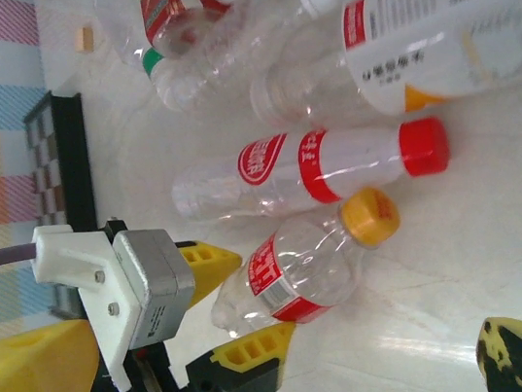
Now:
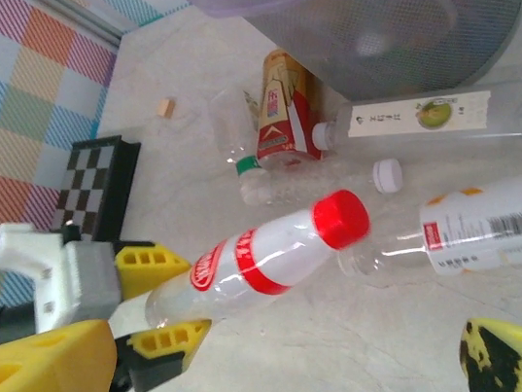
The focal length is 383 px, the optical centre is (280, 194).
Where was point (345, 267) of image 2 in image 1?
hidden
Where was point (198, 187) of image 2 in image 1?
[138, 118]
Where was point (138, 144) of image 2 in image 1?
[78, 95]
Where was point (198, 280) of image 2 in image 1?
moved
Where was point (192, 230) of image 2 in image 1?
[147, 170]
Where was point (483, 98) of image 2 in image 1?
out of view
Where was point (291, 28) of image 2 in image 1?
out of view
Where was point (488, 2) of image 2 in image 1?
out of view
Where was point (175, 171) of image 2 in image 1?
[115, 110]
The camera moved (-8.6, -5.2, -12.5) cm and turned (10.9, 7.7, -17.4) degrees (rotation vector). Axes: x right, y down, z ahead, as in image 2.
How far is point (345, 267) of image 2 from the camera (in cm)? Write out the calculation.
Match in image 1: hidden, so can't triangulate
Estimated depth ≈ 40.4 cm
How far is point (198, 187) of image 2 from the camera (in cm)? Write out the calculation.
Match in image 1: (138, 118)
Lens distortion: small
Corrected for the turn = (138, 118) rotated by (-10.9, -7.7, 17.4) degrees = (102, 141)
Shift in x = 102 − 198 = -96 px
Pixels from centre = 102 − 280 = -178 px
Depth = (focal length × move right − pixels from centre × move ahead) / shift = (383 × (-8.6) − (-178) × (-12.5)) / (-96) = (-3293.8 − 2225) / (-96) = -5518.8 / (-96) = 57.5 cm
